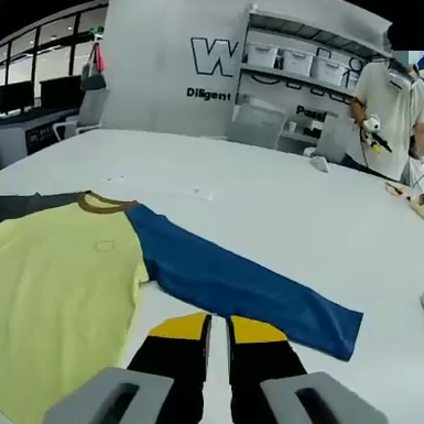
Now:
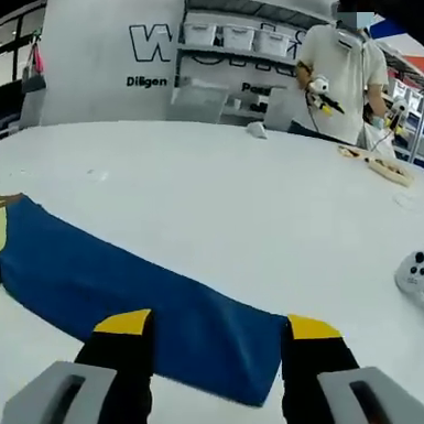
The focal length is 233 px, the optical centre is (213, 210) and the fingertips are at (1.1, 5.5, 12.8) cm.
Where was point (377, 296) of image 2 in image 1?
[407, 308]
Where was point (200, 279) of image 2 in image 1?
[307, 285]
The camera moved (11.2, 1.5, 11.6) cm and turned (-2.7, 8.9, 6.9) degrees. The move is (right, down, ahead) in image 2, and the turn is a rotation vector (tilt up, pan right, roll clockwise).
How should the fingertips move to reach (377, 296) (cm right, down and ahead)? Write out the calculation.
Match in image 1: (407, 308)
Lens distortion: too large to triangulate
Estimated depth ~ 20.6 cm
Right of the camera ~ 18.8 cm
Down from the camera ~ 9.9 cm
From the fingertips = (right, down, depth) - fingertips = (18.8, 9.9, 20.6) - (1.1, 5.5, 12.8) = (17.7, 4.4, 7.8) cm
If I closed now, would that point be between the fingertips? no
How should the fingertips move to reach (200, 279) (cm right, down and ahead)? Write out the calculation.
Match in image 1: (307, 285)
Lens distortion: too large to triangulate
Estimated depth ~ 22.2 cm
Right of the camera ~ -1.2 cm
Down from the camera ~ 6.8 cm
From the fingertips = (right, down, depth) - fingertips = (-1.2, 6.8, 22.2) - (1.1, 5.5, 12.8) = (-2.3, 1.3, 9.4) cm
If I closed now, would that point be between the fingertips? no
